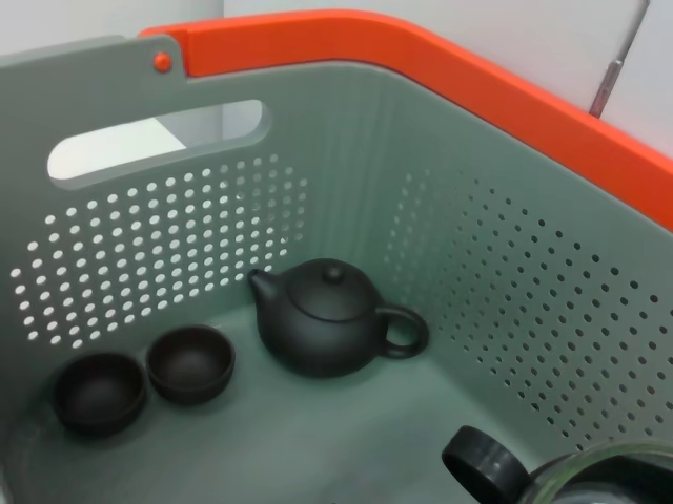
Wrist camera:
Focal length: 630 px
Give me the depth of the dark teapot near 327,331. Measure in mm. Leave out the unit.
363

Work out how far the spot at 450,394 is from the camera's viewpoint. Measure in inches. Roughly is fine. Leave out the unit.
15

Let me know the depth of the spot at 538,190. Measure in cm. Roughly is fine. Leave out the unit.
30

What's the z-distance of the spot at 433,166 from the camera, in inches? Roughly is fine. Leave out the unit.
14

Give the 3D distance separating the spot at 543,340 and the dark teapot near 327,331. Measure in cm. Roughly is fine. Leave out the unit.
12

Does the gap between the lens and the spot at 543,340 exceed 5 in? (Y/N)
Y

